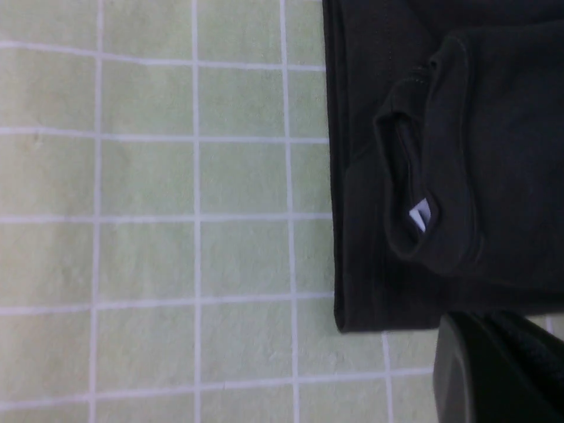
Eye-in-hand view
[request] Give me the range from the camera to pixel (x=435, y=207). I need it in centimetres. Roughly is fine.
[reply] 28 centimetres.
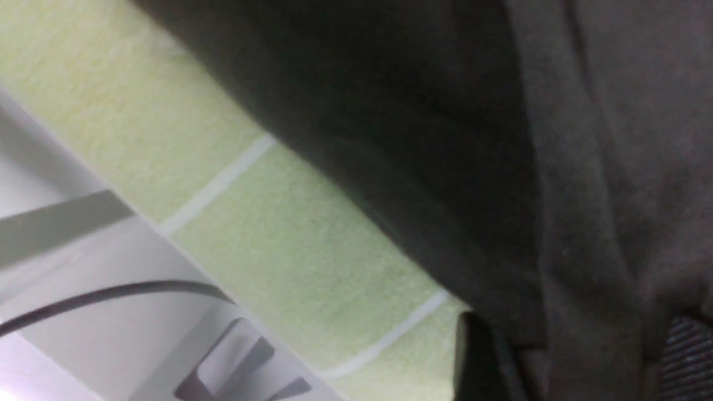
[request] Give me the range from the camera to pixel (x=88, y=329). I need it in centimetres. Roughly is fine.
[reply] 28 centimetres.
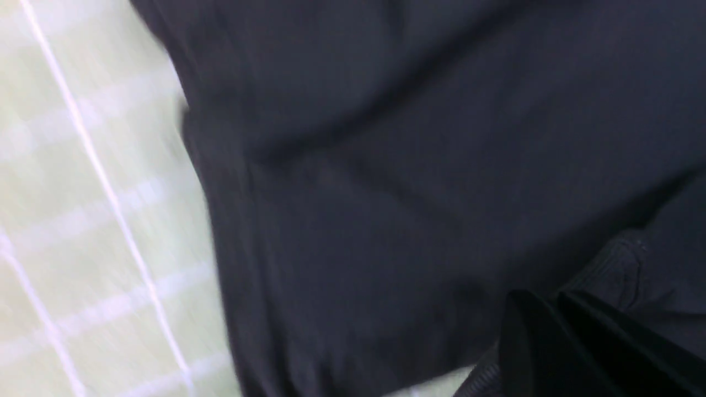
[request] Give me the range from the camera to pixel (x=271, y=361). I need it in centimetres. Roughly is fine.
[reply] 23 centimetres.
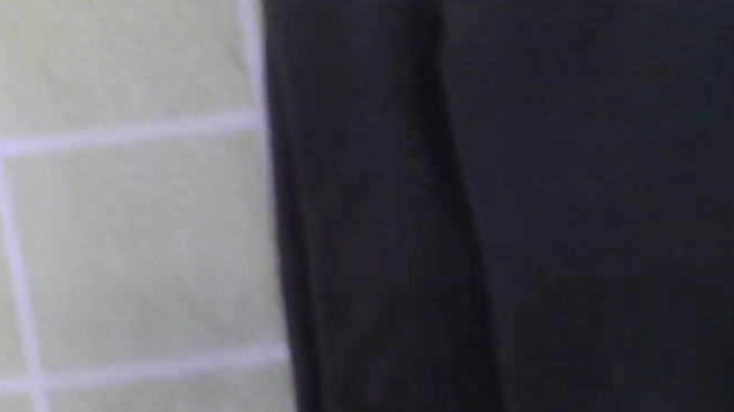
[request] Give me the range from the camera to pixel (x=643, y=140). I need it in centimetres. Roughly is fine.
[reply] 16 centimetres.
